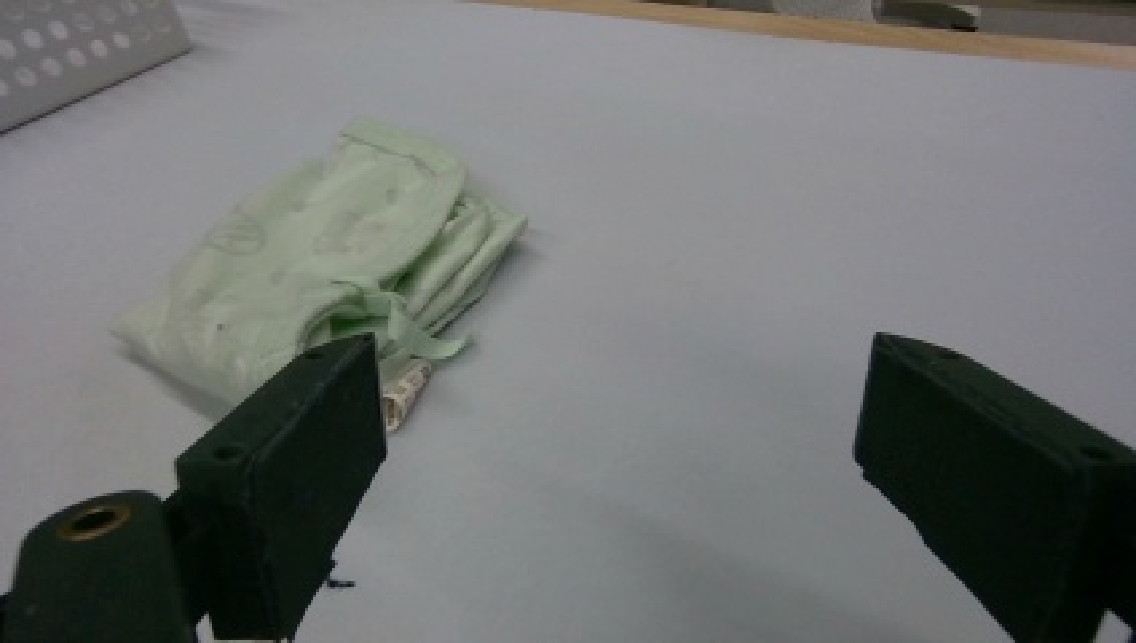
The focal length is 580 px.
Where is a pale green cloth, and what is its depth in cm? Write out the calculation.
Position in the image: (357, 250)
Endpoints: (223, 398), (462, 166)
Apparent size = √((462 - 223)² + (398 - 166)²) = 333 px
True size ≈ 11.9 cm
Depth = focal length · true size / apparent size = 580 · 11.9 / 333 = 20.7 cm
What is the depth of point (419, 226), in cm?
20.6
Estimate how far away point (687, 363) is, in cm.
17.8
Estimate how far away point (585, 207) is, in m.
0.238
